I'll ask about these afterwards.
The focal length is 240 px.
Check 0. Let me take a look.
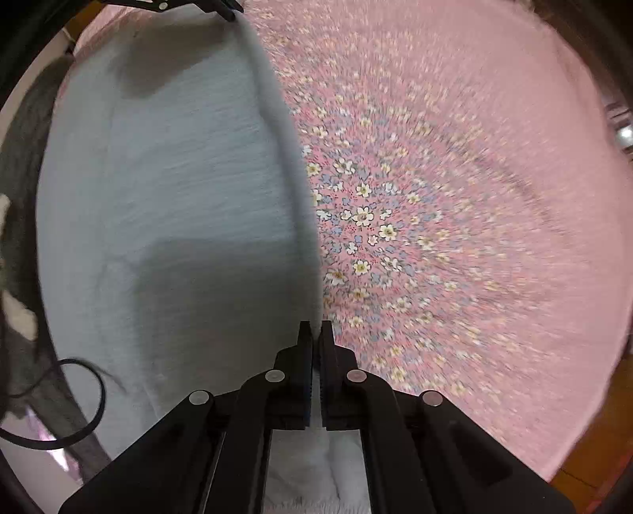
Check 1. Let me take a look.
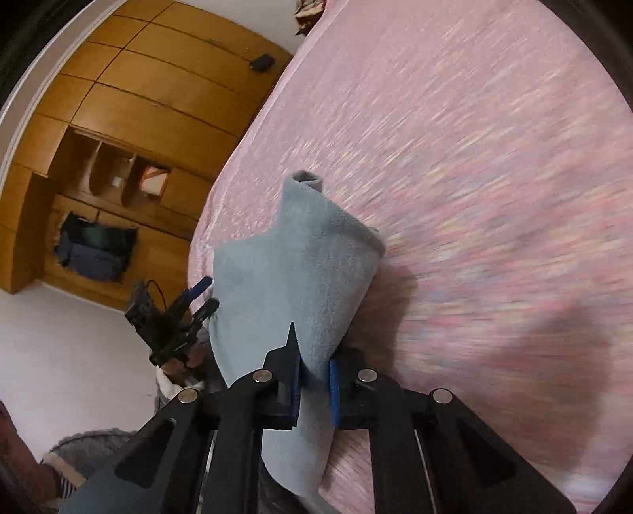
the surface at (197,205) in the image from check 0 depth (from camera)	16 centimeters
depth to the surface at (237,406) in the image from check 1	6 centimeters
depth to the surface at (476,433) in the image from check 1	5 centimeters
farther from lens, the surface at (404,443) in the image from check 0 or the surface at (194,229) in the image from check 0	the surface at (194,229) in the image from check 0
